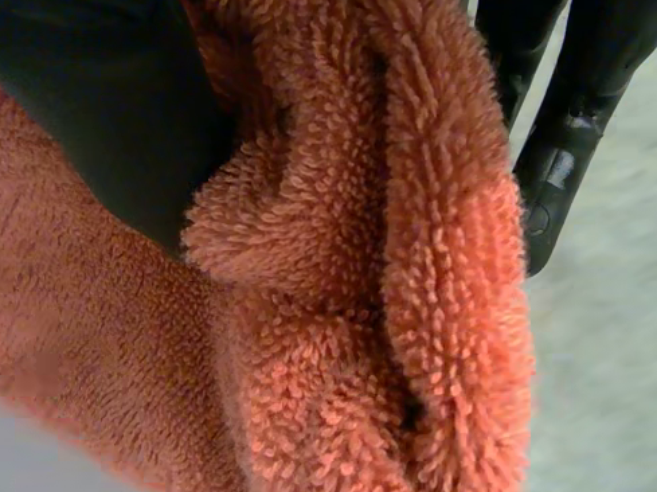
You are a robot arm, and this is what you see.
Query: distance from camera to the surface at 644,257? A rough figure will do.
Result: approx. 457 millimeters
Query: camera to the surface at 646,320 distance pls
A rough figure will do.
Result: approx. 456 millimeters
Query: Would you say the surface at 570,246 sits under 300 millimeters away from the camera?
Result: no
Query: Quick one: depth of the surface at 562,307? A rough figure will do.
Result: approx. 485 millimeters
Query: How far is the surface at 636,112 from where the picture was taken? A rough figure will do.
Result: approx. 459 millimeters
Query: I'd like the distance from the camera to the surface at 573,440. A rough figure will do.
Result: approx. 481 millimeters
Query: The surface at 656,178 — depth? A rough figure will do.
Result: approx. 453 millimeters
